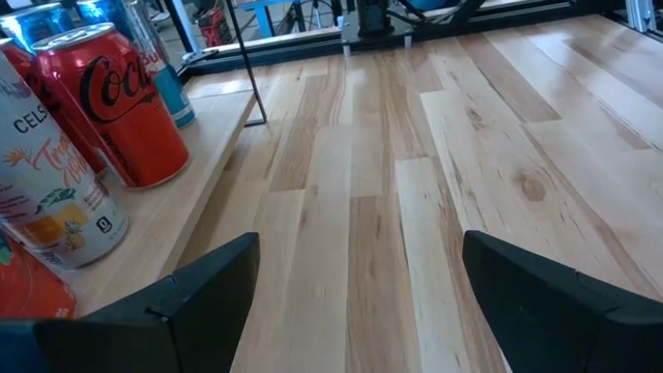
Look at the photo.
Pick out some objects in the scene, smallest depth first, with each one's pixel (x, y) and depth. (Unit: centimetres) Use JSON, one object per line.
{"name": "orange can", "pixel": [28, 288], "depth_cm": 16.8}
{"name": "white celsius can", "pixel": [52, 200], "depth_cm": 19.8}
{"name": "red coca-cola can", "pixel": [96, 66], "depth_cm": 22.7}
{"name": "red coca-cola can", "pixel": [71, 120], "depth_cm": 25.4}
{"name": "wooden board", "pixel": [163, 219], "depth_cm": 25.7}
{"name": "blue can", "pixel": [26, 27], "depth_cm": 28.8}
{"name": "blue can", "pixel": [131, 18], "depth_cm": 29.7}

